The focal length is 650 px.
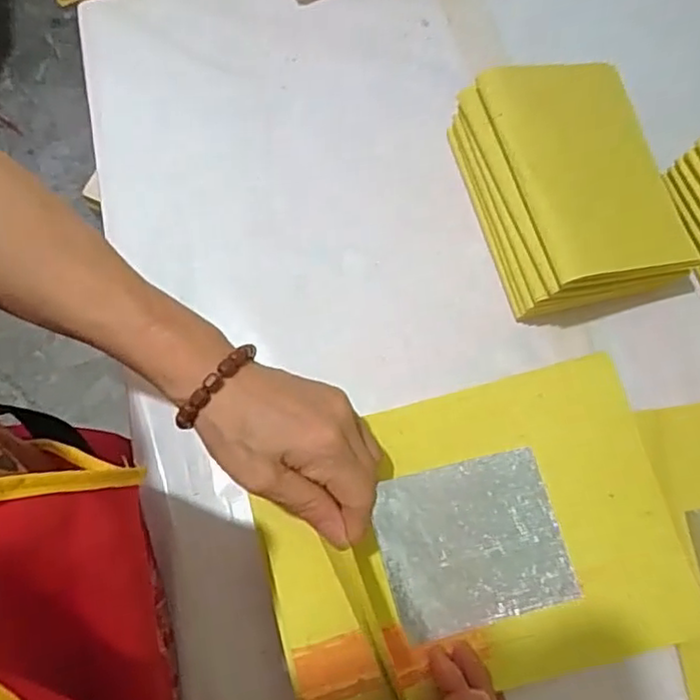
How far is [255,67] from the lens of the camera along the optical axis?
0.52 m

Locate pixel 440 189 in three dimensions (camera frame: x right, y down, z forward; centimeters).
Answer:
(7.1, -12.6, 50.8)

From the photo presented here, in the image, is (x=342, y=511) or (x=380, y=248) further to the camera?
(x=380, y=248)

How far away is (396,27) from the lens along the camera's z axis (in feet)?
1.77

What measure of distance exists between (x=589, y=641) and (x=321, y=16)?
1.652 ft

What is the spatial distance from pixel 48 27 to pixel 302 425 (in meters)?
1.80

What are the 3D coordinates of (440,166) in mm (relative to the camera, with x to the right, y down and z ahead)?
(71, -146, 514)

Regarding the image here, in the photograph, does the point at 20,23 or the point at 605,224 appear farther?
the point at 20,23

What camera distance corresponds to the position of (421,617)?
0.36 m

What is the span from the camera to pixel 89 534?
21.2 centimetres

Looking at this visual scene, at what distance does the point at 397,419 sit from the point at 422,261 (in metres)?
0.14

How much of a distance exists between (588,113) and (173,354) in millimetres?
331

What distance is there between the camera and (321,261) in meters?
0.48

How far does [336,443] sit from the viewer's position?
30.7cm

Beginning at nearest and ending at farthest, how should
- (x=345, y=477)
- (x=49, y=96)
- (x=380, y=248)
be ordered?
(x=345, y=477), (x=380, y=248), (x=49, y=96)

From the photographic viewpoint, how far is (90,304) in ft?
0.99

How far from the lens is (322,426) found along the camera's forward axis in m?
0.31

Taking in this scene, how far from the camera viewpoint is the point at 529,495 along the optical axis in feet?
1.27

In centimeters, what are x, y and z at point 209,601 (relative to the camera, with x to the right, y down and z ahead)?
(-8.8, 15.8, 40.9)

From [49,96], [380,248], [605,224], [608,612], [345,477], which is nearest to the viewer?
[345,477]

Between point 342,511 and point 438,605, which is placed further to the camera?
point 438,605

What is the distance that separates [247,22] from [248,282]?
9.28 inches

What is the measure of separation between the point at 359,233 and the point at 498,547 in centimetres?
24.3
